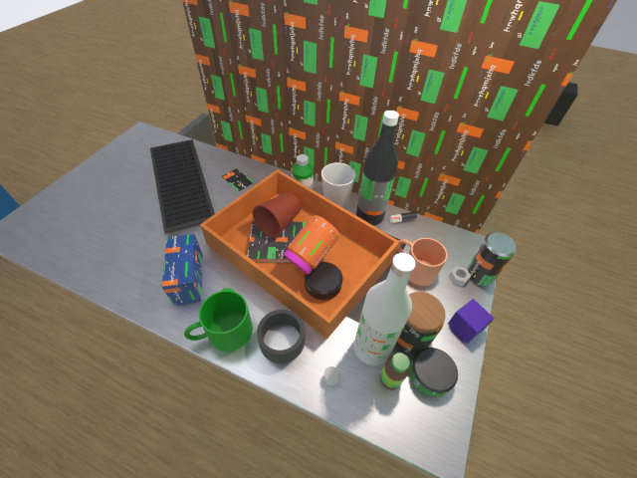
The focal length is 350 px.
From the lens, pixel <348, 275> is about eighty-two centimetres away.
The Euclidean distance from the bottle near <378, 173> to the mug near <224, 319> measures forty-six centimetres.
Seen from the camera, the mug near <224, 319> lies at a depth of seventy-four centimetres.
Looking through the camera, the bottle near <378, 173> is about seventy-nine centimetres away.
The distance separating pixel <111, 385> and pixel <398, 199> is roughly one hundred forty-six centimetres.
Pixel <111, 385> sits one hundred fifty-two centimetres from the camera.
